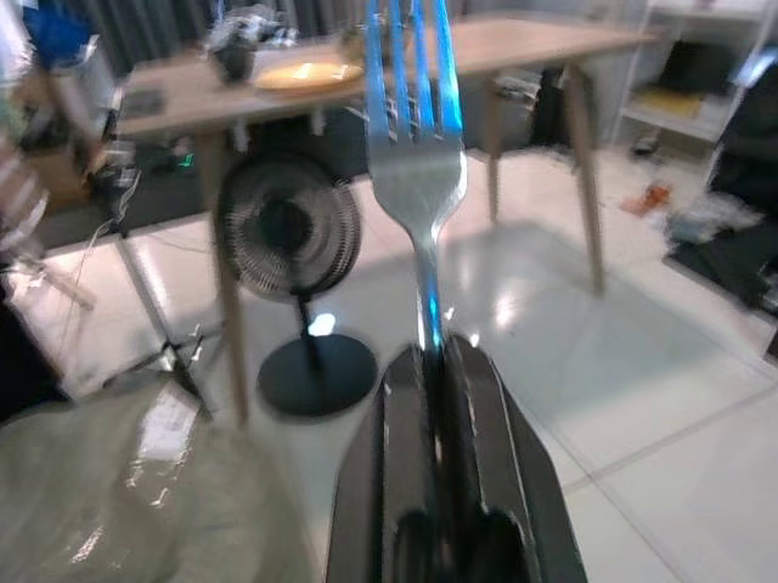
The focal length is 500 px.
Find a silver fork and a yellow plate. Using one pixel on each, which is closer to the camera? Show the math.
Silver fork: at (417, 169), depth ≈ 12.6 cm
Yellow plate: at (289, 75), depth ≈ 95.2 cm
Depths: 12.6 < 95.2
Closer: silver fork
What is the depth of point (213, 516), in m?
0.622
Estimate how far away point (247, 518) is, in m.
0.628
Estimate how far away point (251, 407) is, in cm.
119.8
